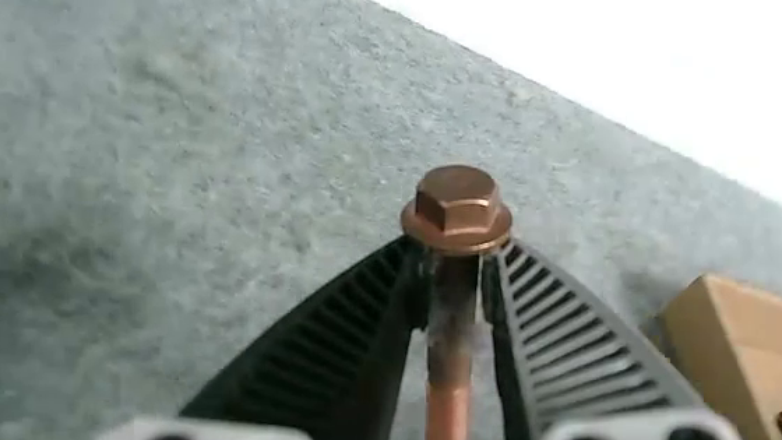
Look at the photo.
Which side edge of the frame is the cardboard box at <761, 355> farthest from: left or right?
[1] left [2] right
1
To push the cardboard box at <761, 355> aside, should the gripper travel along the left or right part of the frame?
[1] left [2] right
2
